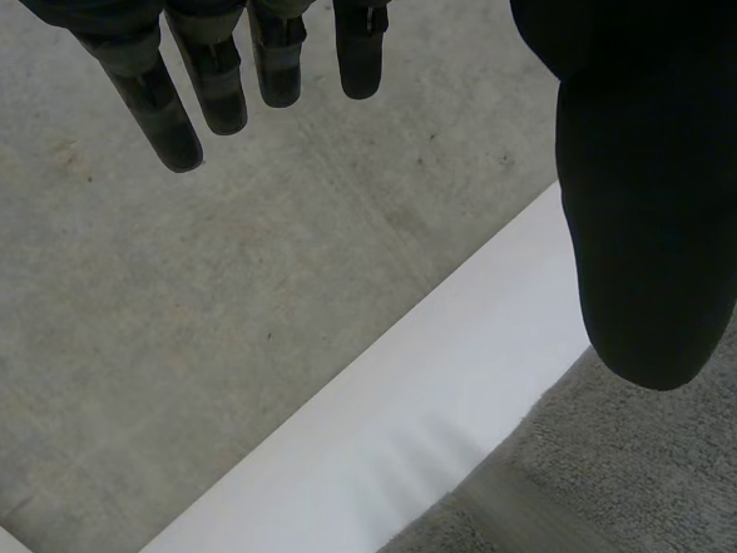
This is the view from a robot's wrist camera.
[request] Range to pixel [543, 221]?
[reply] 66.0 cm
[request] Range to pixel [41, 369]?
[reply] 56.4 cm
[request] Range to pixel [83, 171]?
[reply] 56.8 cm
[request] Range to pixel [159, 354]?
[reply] 59.9 cm
